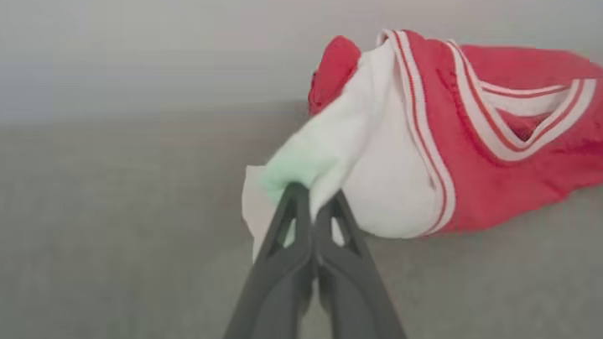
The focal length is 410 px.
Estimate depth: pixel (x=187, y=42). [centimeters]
38.5 centimetres
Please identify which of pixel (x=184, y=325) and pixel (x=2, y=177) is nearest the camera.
Pixel (x=184, y=325)
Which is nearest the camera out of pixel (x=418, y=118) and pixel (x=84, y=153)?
Pixel (x=418, y=118)
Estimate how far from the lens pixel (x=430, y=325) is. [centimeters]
20.7 centimetres
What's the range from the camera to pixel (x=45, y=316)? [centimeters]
19.9 centimetres
